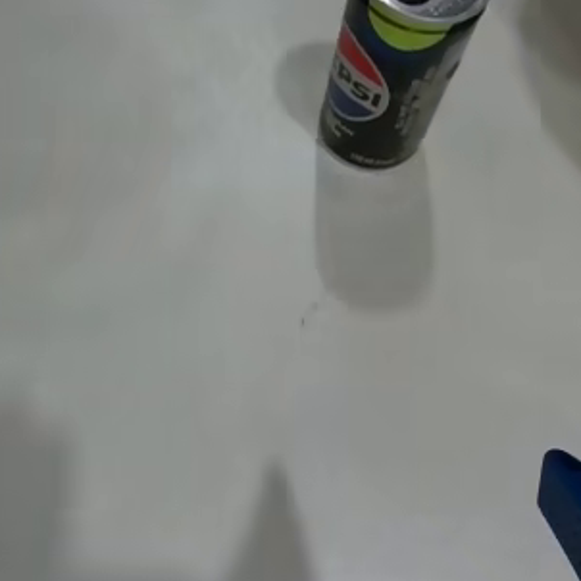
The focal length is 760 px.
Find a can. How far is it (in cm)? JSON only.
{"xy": [408, 12], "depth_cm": 26.8}
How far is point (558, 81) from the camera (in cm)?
39.2
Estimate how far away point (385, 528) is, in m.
0.29
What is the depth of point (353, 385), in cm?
31.4
